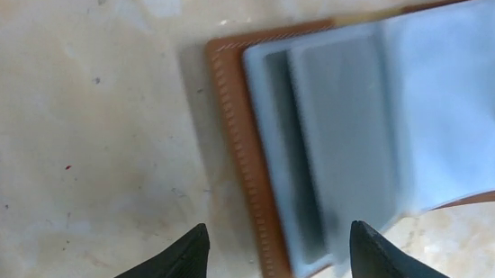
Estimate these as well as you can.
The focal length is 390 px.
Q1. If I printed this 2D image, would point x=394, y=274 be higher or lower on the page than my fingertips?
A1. Lower.

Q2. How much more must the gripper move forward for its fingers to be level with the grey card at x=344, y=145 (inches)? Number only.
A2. 1.5

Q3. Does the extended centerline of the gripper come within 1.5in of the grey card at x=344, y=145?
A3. Yep.

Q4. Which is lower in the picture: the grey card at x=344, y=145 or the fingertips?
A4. The fingertips.

